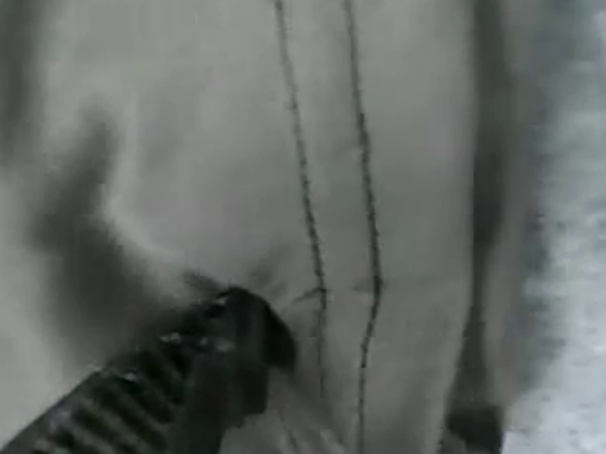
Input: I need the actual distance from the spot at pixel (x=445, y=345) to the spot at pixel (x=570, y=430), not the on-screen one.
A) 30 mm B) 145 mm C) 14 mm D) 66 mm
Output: A) 30 mm
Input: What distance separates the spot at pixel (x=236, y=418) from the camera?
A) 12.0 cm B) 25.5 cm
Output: A) 12.0 cm
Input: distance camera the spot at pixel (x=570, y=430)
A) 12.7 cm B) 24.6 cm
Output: A) 12.7 cm
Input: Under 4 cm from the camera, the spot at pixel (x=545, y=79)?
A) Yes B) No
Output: B) No
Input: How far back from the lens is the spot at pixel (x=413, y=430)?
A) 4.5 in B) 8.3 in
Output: A) 4.5 in
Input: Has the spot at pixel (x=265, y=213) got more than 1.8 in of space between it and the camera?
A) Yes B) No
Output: A) Yes
